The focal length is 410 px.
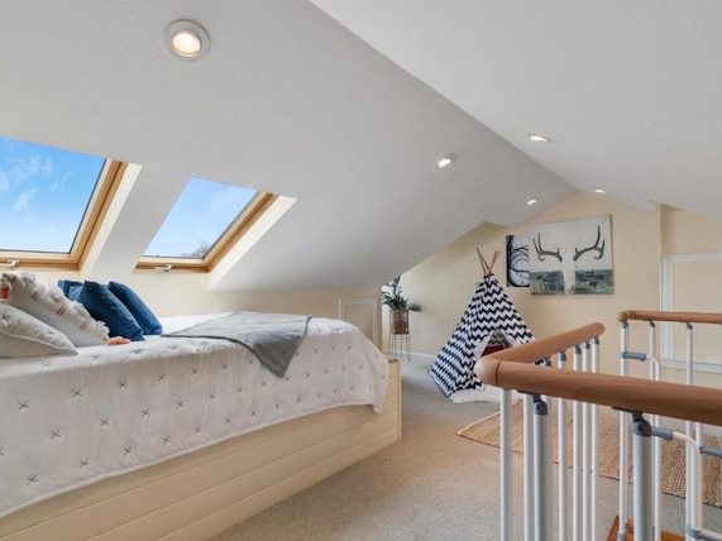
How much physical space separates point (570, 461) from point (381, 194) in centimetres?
220

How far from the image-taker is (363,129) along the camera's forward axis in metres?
2.38

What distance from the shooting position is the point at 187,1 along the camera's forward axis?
141cm

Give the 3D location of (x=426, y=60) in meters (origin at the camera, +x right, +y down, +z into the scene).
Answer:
(0.24, -0.78, 1.51)

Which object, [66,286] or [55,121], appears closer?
[55,121]

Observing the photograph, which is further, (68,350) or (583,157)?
(583,157)

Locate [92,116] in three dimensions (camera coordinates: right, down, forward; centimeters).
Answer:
(-117, -67, 175)

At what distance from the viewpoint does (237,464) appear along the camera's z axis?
75.5 inches

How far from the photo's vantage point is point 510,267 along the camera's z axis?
191 inches

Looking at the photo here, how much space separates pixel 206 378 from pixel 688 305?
13.2 ft

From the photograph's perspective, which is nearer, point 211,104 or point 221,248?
point 211,104

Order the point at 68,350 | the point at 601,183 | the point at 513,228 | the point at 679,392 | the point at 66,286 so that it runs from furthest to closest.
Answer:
the point at 513,228 > the point at 601,183 > the point at 66,286 > the point at 68,350 > the point at 679,392

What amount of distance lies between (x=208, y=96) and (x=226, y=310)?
2.24 metres

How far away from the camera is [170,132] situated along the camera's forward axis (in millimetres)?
1961

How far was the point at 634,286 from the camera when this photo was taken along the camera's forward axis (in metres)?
3.99

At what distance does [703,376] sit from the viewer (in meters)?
3.56

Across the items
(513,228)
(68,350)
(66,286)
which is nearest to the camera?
(68,350)

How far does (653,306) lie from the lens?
12.8 ft

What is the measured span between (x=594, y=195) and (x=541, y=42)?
3633mm

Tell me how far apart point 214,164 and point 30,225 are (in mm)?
1194

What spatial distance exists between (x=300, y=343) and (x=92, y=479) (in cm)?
107

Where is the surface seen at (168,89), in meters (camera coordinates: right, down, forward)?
(-0.83, -0.78, 1.73)

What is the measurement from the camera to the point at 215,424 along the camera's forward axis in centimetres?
181
